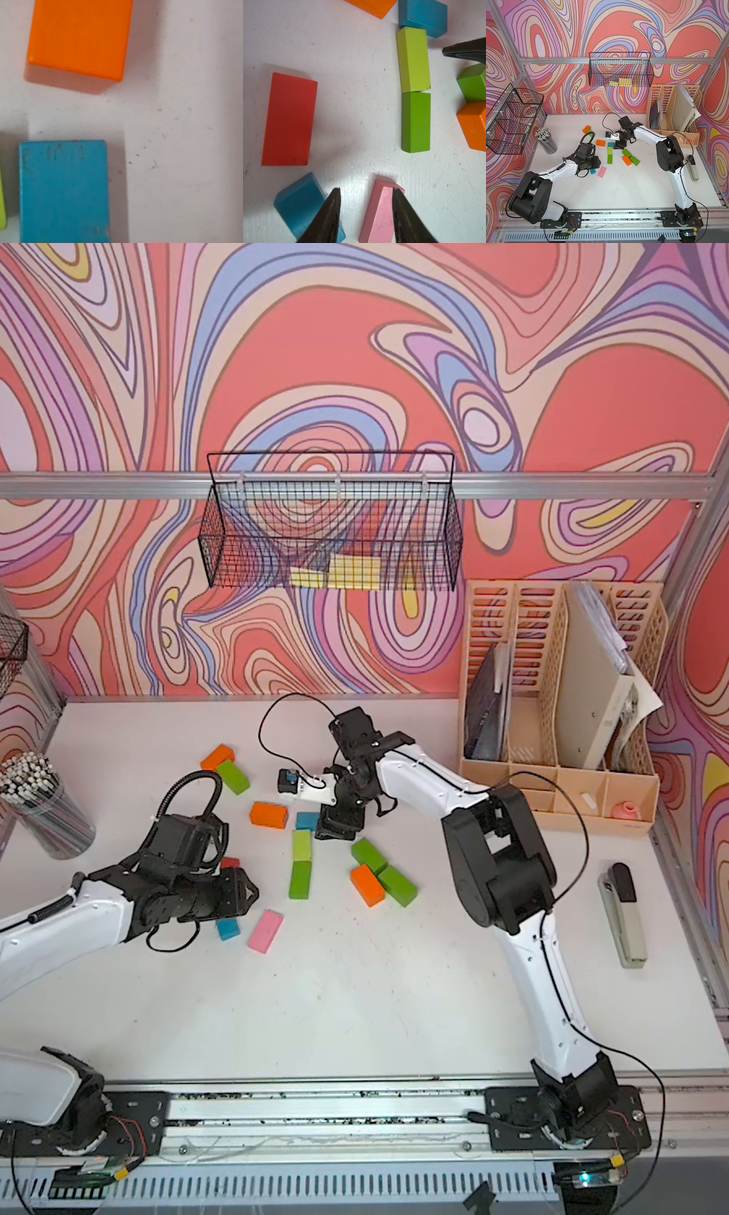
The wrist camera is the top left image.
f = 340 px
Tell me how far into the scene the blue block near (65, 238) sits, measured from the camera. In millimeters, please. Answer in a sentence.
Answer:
The blue block near (65, 238) lies at roughly 108 millimeters from the camera.
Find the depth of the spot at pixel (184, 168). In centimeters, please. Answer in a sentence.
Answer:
The distance from the camera to the spot at pixel (184, 168) is 13.9 centimeters.
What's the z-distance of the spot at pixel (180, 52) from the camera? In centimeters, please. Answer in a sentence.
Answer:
The distance from the camera to the spot at pixel (180, 52) is 14.1 centimeters.
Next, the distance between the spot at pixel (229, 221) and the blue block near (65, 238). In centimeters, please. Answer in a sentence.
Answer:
The vector from the spot at pixel (229, 221) to the blue block near (65, 238) has a length of 6.8 centimeters.
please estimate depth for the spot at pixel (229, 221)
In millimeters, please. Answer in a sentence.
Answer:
In camera coordinates, the spot at pixel (229, 221) has a depth of 143 millimeters.
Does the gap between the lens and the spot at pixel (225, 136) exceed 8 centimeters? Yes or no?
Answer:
yes
